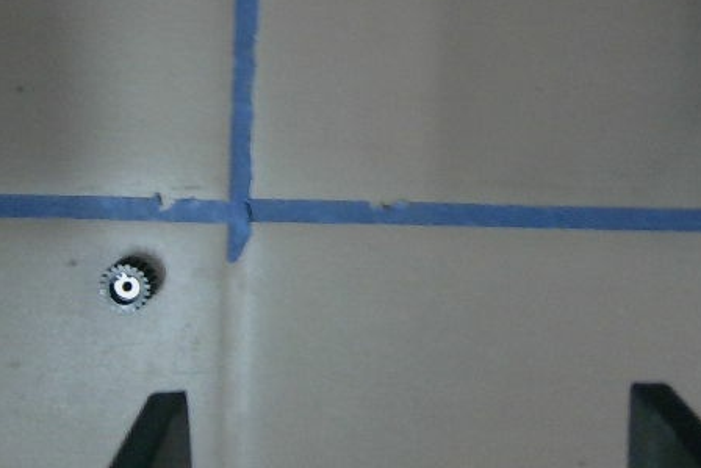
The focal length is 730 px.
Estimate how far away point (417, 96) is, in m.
0.304
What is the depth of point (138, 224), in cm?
30.8
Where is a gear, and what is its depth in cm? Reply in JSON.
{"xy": [130, 279], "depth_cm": 31.0}
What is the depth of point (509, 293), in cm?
31.2
